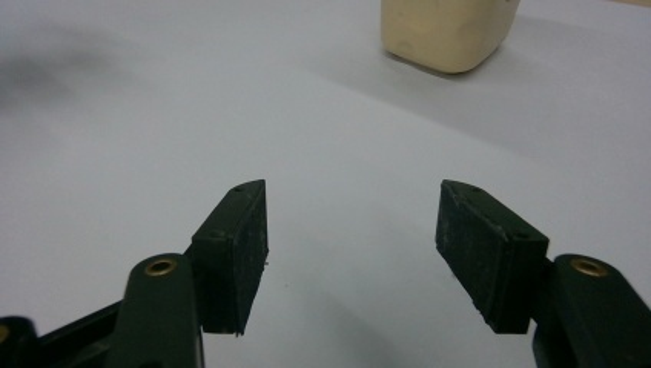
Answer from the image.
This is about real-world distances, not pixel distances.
<question>Calculate the distance from the spot at x=496, y=221 to the spot at x=624, y=28.</question>
<answer>31.6 cm</answer>
<question>Calculate the distance from the spot at x=630, y=91 to the spot at x=614, y=34.</question>
<answer>8.1 cm</answer>
<question>Calculate the distance from the spot at x=274, y=227 to the spot at x=88, y=348.</question>
<answer>11.2 cm</answer>
<question>which is nearer, the spot at x=614, y=34 or the spot at x=274, y=227</question>
<answer>the spot at x=274, y=227</answer>
<question>I want to know how far the spot at x=630, y=91 is from the camera.</question>
<answer>21.9 cm</answer>
<question>So is the spot at x=422, y=243 further from the camera than 6 cm, would you say?</question>
<answer>yes</answer>
<question>Please determine whether the spot at x=88, y=348 is closer to the camera than the spot at x=624, y=28.</question>
<answer>yes</answer>
